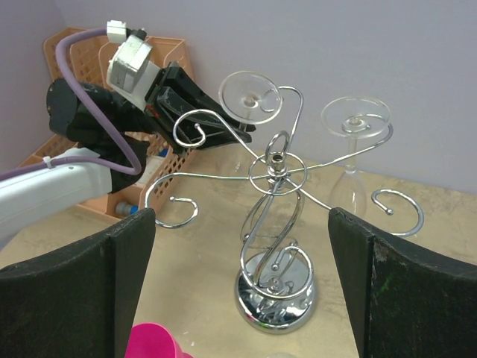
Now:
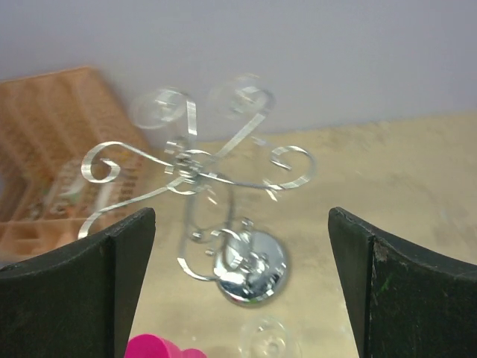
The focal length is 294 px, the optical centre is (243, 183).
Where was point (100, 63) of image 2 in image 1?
[194, 40]
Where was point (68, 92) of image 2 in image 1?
[153, 58]
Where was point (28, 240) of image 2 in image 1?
hidden
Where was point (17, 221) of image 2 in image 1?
hidden
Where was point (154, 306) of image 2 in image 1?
[163, 293]
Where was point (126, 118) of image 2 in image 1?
hidden
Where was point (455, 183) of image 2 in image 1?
out of view
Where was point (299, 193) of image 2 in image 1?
hidden
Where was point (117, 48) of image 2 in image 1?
[216, 32]
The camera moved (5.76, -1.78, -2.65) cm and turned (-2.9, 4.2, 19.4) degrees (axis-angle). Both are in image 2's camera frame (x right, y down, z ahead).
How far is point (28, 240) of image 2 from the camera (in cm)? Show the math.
In image 1: hidden, so can't triangulate
Depth by eye ≈ 65.7 cm
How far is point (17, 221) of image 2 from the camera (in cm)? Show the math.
In image 1: hidden, so can't triangulate
Depth by eye ≈ 66.9 cm
